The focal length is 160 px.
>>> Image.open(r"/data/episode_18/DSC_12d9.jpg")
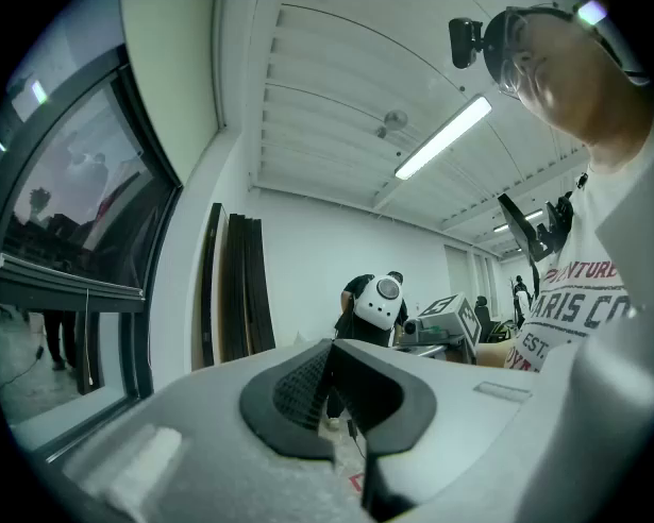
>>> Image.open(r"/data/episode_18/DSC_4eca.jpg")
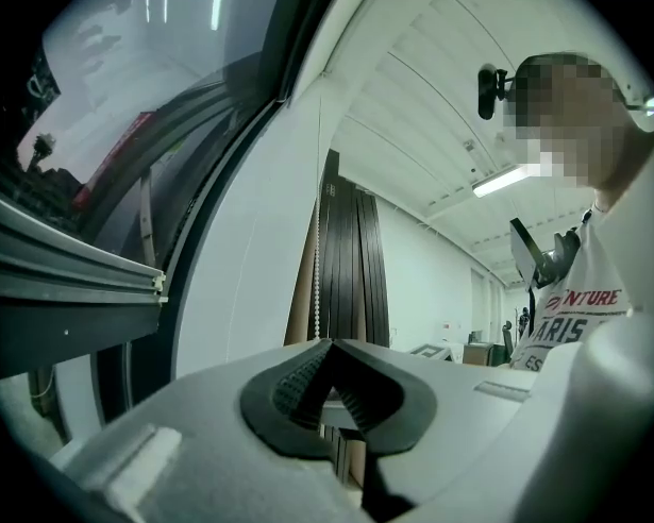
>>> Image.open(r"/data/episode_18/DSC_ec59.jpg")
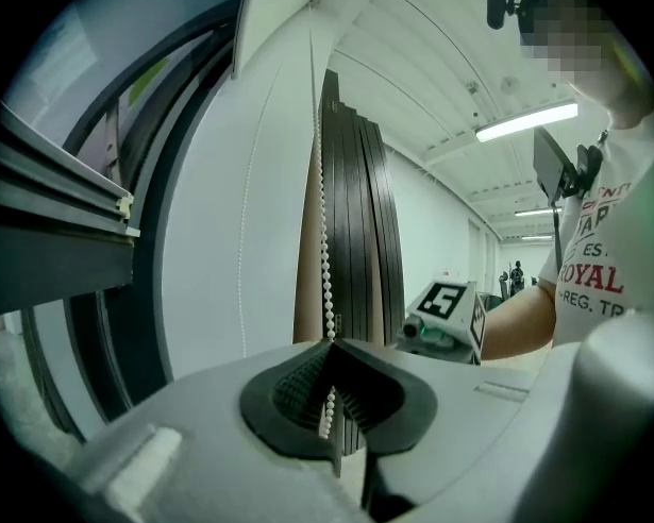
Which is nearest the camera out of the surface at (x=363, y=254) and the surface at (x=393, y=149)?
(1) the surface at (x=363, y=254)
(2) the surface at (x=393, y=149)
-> 1
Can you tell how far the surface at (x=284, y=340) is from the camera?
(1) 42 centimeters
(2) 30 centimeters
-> 2
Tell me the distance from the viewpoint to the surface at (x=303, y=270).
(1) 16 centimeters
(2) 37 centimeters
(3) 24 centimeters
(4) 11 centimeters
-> 2
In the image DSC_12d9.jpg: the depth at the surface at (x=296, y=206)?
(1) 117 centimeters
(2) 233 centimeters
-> 2
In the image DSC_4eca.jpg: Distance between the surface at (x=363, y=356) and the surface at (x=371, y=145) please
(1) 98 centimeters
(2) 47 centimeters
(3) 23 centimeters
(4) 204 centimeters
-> 4
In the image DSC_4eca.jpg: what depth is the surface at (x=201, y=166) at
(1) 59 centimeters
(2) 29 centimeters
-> 2
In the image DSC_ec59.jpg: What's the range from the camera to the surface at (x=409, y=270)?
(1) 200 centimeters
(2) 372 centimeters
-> 1
